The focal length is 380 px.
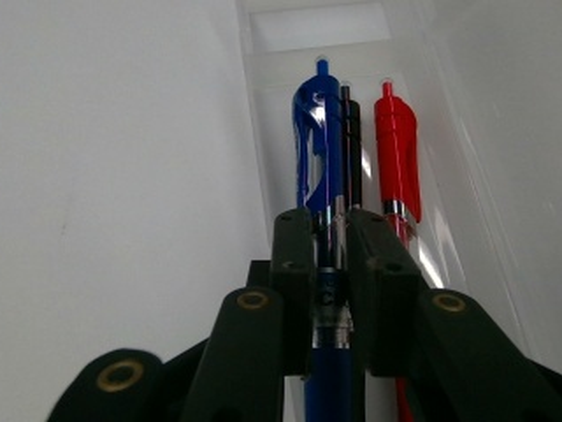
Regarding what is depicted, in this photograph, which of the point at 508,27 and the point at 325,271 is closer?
the point at 325,271

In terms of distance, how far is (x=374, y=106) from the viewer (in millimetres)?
153

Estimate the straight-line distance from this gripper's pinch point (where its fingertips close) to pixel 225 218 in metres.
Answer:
0.046

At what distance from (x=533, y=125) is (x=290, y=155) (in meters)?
0.103

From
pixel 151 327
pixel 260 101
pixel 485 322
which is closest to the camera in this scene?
pixel 485 322

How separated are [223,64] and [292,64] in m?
0.030

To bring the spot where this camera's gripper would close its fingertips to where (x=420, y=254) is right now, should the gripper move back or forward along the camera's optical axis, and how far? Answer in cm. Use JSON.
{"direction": "forward", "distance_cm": 2.8}

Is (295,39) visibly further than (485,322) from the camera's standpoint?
Yes

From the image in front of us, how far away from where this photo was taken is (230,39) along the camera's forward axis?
0.562ft

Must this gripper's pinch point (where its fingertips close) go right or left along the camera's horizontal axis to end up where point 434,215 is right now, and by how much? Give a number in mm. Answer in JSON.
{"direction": "right", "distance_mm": 47}

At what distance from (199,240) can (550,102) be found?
6.24 inches

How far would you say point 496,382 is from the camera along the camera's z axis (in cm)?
4.9

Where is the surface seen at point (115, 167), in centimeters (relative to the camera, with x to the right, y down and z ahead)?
(-6.5, -1.7, 15.1)

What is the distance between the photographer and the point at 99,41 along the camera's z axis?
17.1 centimetres

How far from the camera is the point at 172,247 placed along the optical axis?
0.141 metres

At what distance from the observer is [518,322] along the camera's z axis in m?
0.132

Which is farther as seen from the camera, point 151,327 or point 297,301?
point 151,327

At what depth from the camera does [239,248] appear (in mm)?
141

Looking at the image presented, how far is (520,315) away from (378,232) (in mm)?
84

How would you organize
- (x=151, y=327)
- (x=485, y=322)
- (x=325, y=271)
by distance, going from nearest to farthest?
1. (x=485, y=322)
2. (x=325, y=271)
3. (x=151, y=327)

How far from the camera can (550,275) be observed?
137 millimetres

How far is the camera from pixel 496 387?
0.049 meters

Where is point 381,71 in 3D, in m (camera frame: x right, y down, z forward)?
(0.044, -0.061, 0.165)

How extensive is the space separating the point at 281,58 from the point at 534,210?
12.0cm

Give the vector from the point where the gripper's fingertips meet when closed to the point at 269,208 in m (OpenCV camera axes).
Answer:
(-0.016, -0.007, 0.034)

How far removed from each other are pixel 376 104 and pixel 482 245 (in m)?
0.068

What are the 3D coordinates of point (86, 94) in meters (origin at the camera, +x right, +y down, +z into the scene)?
(-0.082, -0.049, 0.162)
